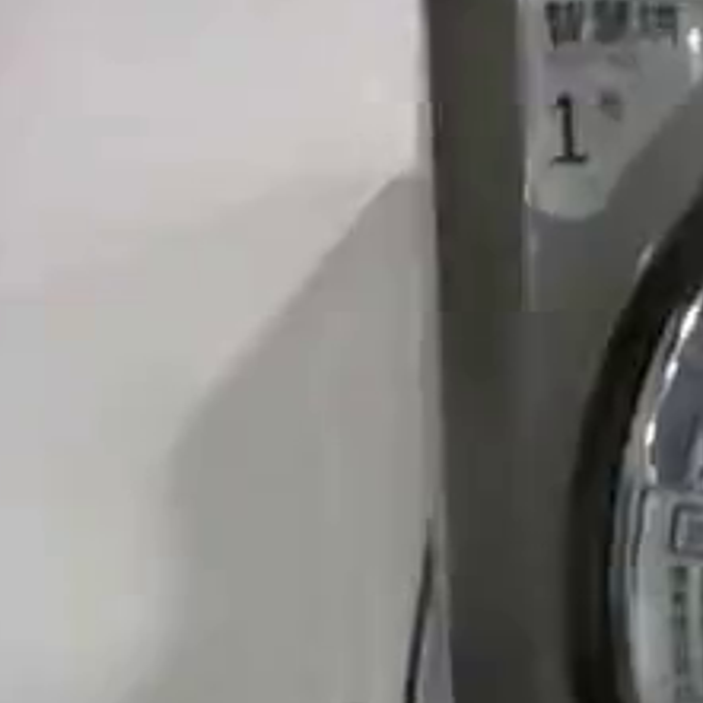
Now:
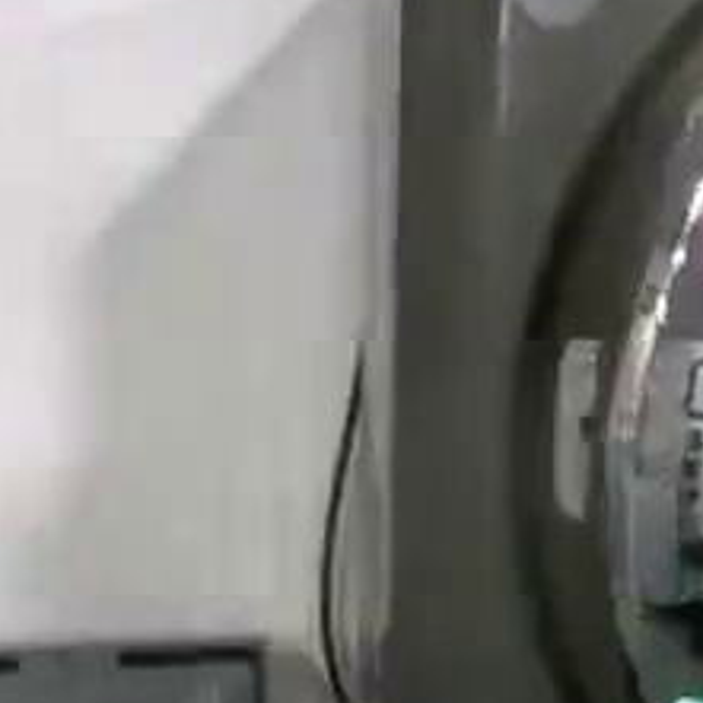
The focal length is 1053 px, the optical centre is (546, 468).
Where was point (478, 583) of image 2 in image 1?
out of view
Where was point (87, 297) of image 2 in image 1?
[174, 485]
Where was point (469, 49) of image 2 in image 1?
[497, 246]
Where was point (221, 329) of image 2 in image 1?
[299, 506]
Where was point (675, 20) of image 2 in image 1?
[683, 203]
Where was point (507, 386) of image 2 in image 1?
[554, 548]
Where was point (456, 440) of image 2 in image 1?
[510, 603]
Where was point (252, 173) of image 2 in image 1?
[323, 359]
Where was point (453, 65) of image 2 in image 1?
[484, 261]
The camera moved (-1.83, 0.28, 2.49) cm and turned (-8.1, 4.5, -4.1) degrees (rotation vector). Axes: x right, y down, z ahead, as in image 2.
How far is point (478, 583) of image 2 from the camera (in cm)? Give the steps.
Same point in image 1: out of view, so can't triangulate
Estimated depth ≈ 50.4 cm
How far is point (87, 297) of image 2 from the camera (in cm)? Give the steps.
Same point in image 1: (174, 485)
Lens distortion: small
With the camera's turn undone = (174, 485) rotated by (8.1, -4.5, 4.1) degrees = (79, 303)
Parallax in x = 79 - 87 = -8 px, too small to triangulate
Estimated depth ≈ 111.8 cm
